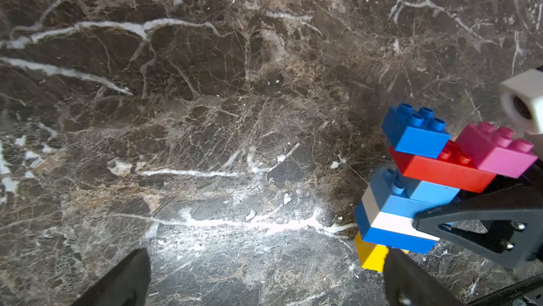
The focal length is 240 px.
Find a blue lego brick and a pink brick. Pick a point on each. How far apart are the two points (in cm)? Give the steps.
Blue lego brick: pixel (417, 134), depth ≈ 16.2 cm
Pink brick: pixel (501, 155), depth ≈ 16.3 cm
Gap in the image plane ≈ 6.1 cm
Depth gap = 16.3 − 16.2 = 0.1 cm
Distance = √(gap in the image plane² + depth gap²) = √(6.1² + 0.1²) = 6.1 cm
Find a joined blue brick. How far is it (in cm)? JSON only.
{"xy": [426, 192], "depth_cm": 18.4}
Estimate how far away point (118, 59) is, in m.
0.181
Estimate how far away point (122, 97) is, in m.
0.184
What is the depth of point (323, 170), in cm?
25.1
